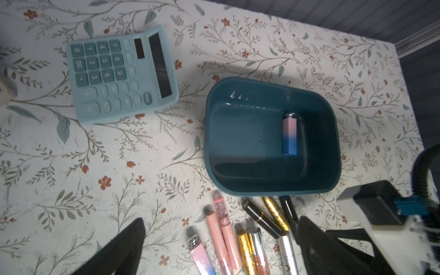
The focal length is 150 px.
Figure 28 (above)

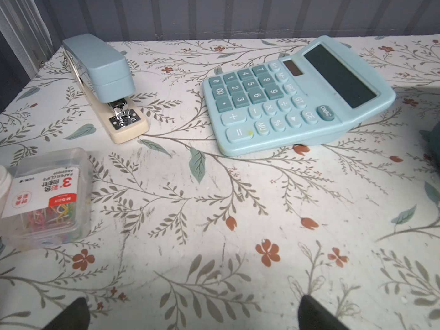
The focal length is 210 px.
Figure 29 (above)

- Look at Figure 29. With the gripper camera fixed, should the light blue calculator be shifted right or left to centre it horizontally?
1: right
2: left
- 2
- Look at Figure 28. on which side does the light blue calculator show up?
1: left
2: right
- 1
